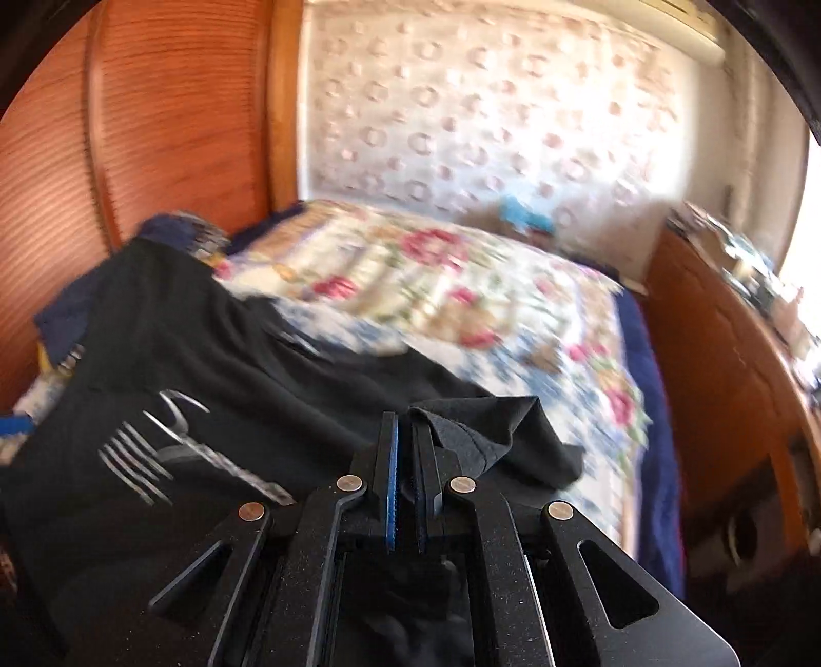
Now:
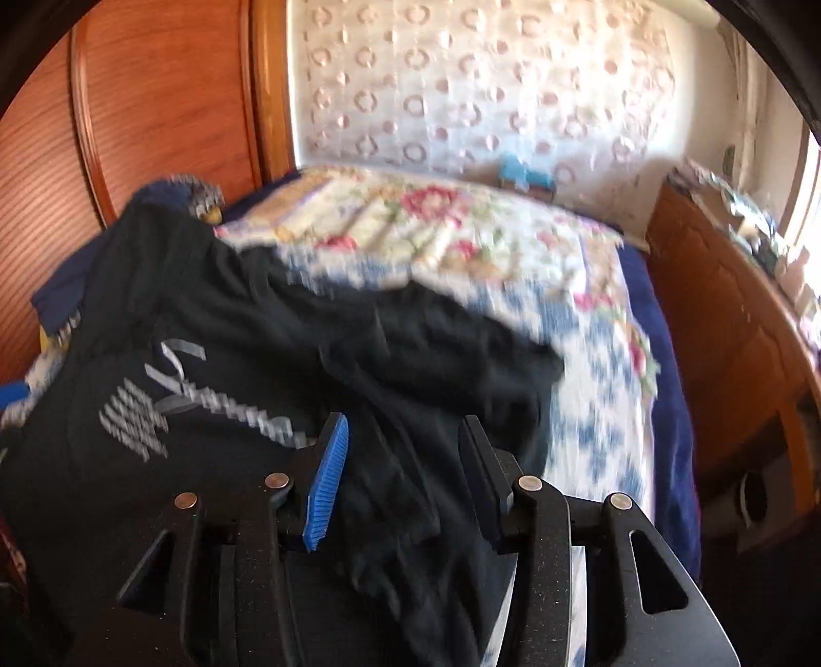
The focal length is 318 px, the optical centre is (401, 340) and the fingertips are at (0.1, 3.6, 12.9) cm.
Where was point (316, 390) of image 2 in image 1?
[309, 458]
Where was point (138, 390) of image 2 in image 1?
[138, 435]
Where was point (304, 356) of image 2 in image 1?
[299, 421]
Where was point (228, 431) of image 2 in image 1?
[230, 488]
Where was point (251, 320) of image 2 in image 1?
[248, 377]
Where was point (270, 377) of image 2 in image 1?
[265, 440]
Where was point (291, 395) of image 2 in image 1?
[285, 462]
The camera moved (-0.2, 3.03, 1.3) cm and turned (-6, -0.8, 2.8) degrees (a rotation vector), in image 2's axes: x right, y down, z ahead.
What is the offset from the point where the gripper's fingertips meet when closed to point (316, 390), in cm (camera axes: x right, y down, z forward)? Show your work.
Same point in image 1: (309, 458)
Lens distortion: too large to triangulate
Depth by eye ≈ 20.8 cm
Right of the camera ≈ -5.7 cm
Down from the camera ≈ 3.4 cm
Offset = (right, down, depth) − fingertips = (-5.7, 3.4, 20.8) − (0.1, 3.6, 12.9) = (-5.8, -0.2, 7.9) cm
If I closed now, would that point be between the fingertips? no
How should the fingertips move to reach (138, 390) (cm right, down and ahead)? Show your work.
Same point in image 1: (138, 435)
Lens distortion: too large to triangulate
Depth by eye ≈ 19.9 cm
Right of the camera ≈ -22.5 cm
Down from the camera ≈ 4.3 cm
Offset = (right, down, depth) − fingertips = (-22.5, 4.3, 19.9) − (0.1, 3.6, 12.9) = (-22.6, 0.7, 7.0) cm
If I closed now, would that point be between the fingertips? no
